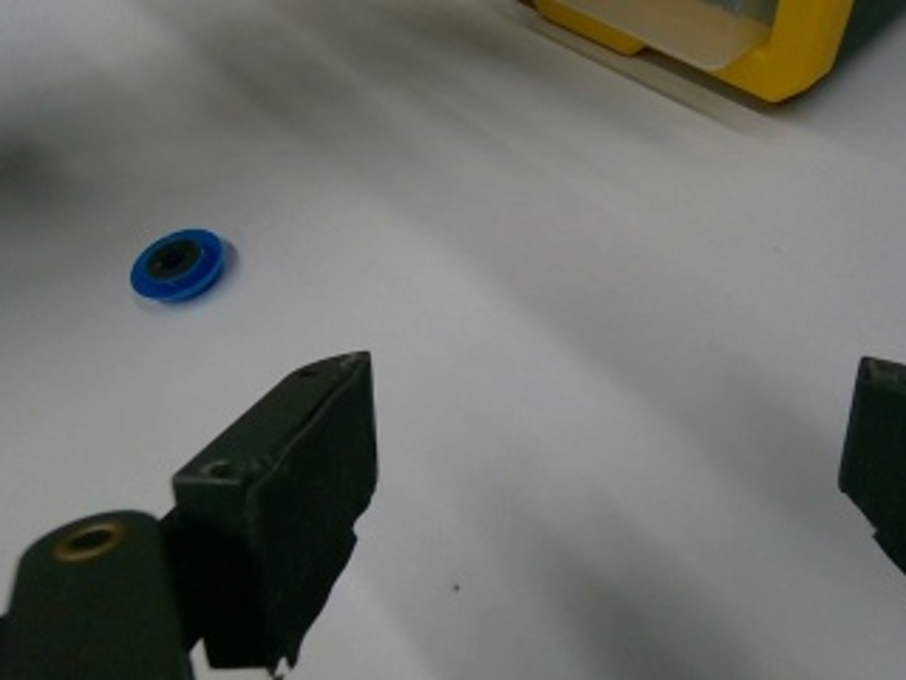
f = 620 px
Q1. Ignore everything else; how wide is the blue disc at pixel 179,262? I need it in inches.
A1. 1.1

